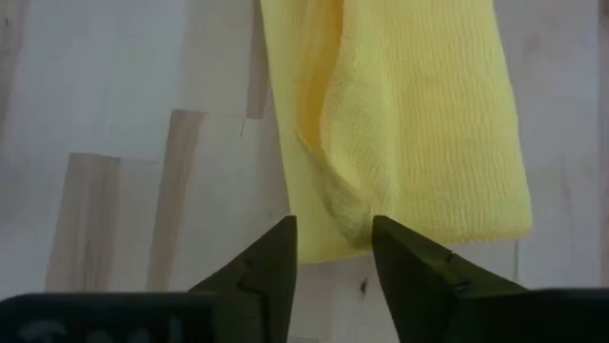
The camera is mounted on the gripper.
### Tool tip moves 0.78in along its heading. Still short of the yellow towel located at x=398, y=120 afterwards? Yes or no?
yes

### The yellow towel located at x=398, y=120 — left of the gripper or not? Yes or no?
no

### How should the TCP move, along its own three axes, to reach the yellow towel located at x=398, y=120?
1.2in to the right, then 1.2in up, then 1.5in forward

